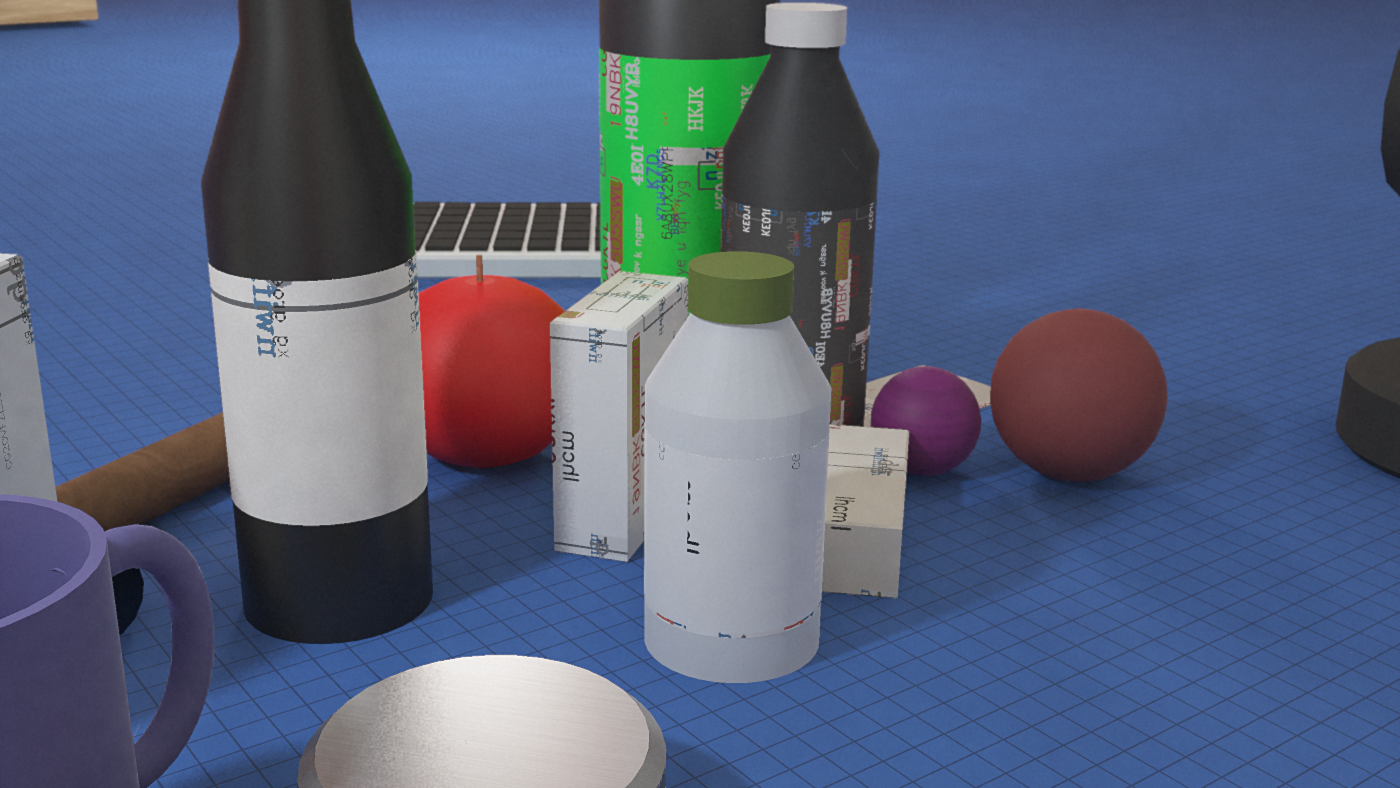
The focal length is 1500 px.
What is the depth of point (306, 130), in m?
0.41
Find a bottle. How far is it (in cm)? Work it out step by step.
Pixel: (735, 479)
Opposite edges: (735, 682), (739, 251)
Size in the image = √((739 − 735)² + (682 − 251)²) = 431 px
Actual size ≈ 12.6 cm
Distance from the camera = focal length × actual size / size in the image = 1500 × 12.6 / 431 = 43.9 cm
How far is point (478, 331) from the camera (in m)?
0.55
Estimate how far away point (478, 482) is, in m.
0.58
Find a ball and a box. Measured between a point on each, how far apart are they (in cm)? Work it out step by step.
Ball: at (1078, 395), depth ≈ 54.9 cm
Box: at (607, 409), depth ≈ 49.7 cm
Difference in the image plane ≈ 16.9 cm
Depth difference = 54.9 − 49.7 = 5.2 cm
Straight-line distance = √(difference in the image plane² + depth difference²) = √(16.9² + 5.2²) = 17.7 cm
